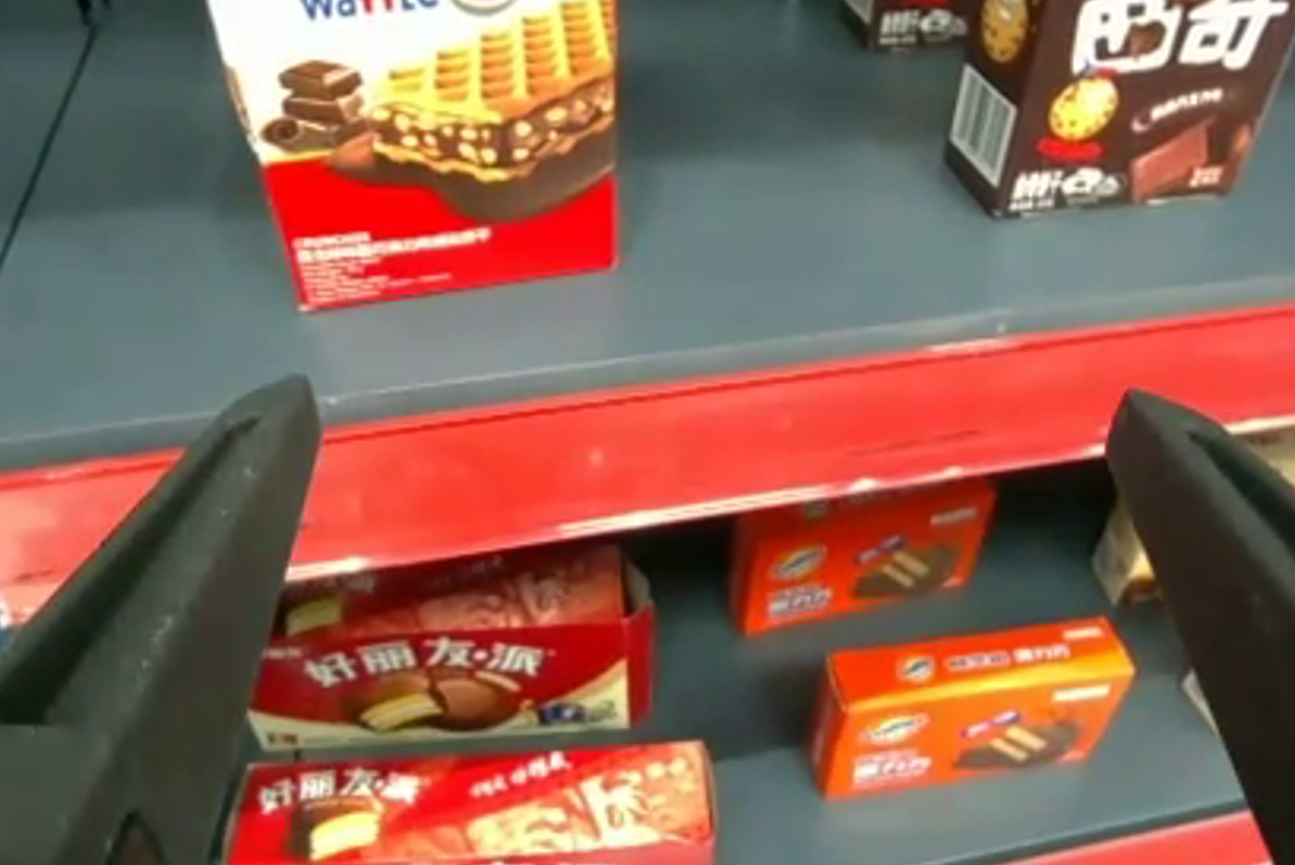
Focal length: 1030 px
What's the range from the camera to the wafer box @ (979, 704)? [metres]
Approximately 0.57 metres

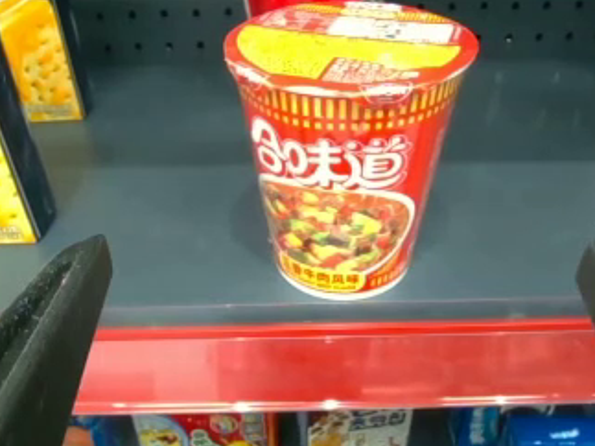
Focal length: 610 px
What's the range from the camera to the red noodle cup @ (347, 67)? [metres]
Approximately 0.20 metres

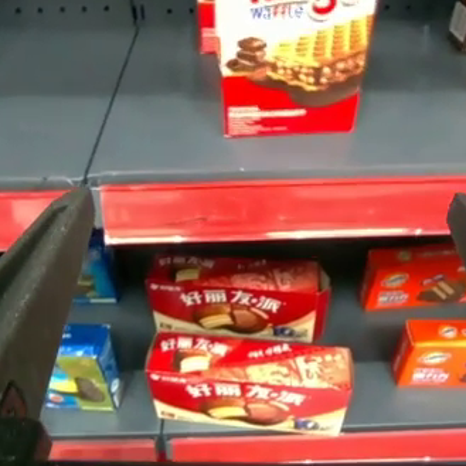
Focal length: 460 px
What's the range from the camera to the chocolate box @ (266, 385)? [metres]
Approximately 0.51 metres

